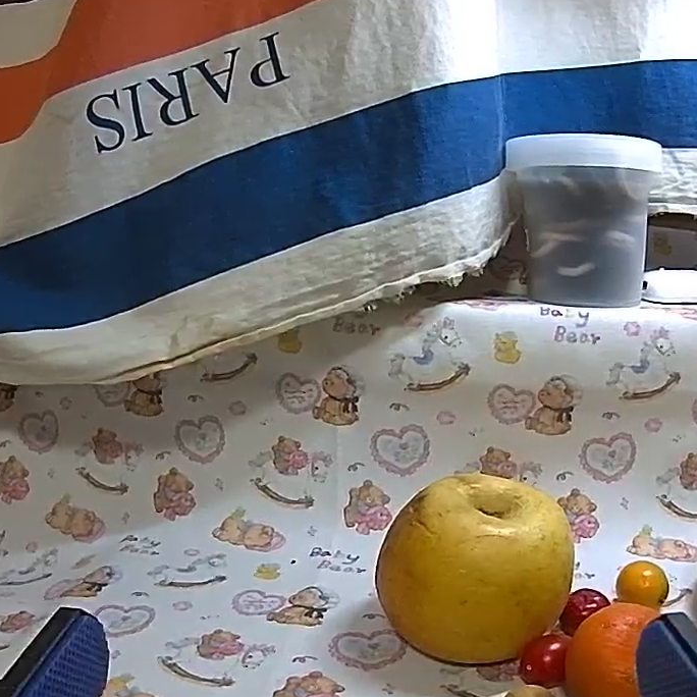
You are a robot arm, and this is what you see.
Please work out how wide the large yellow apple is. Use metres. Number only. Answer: 0.084
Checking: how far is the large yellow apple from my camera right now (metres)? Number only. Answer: 0.243
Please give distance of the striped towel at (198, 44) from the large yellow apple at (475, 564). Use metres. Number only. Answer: 0.321
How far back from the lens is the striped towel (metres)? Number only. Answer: 0.307
